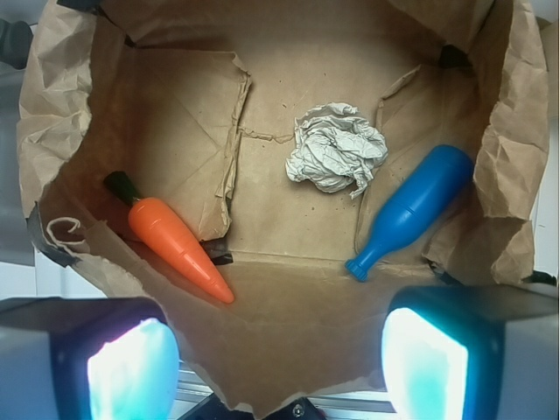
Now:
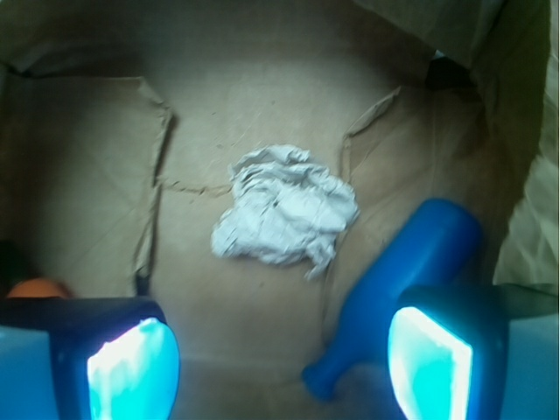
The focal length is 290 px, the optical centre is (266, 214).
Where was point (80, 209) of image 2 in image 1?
[179, 150]
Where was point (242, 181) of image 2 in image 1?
[306, 129]
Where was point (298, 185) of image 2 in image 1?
[348, 131]
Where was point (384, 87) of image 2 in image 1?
[408, 65]
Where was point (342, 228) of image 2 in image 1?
[378, 162]
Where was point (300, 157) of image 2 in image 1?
[351, 111]
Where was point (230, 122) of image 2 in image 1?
[293, 88]
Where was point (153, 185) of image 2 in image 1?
[236, 133]
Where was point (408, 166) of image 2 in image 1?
[423, 123]
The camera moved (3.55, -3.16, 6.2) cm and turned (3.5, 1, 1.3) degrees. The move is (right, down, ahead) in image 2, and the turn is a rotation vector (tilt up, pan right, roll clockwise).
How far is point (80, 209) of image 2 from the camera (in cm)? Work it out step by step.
Match in image 1: (179, 150)
Lens distortion: small
With the camera's turn undone = (179, 150) rotated by (-3.5, -1, -1.3) degrees = (173, 170)
Parallax in x = 173 - 80 = 93 px
Pixels from centre = 173 - 266 = -93 px
Depth = (focal length * move right - pixels from centre * move ahead) / parallax = (290 * 3.55 - (-93) * 6.2) / 93 = (1029.5 - (-576.6)) / 93 = 1606.1 / 93 = 17.3 cm
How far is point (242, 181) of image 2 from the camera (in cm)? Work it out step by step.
Match in image 1: (306, 129)
Lens distortion: small
With the camera's turn undone = (306, 129) rotated by (-3.5, -1, -1.3) degrees = (299, 147)
Parallax in x = 299 - 242 = 57 px
Pixels from centre = 299 - 266 = 33 px
Depth = (focal length * move right - pixels from centre * move ahead) / parallax = (290 * 3.55 - 33 * 6.2) / 57 = (1029.5 - 204.6) / 57 = 824.9 / 57 = 14.5 cm
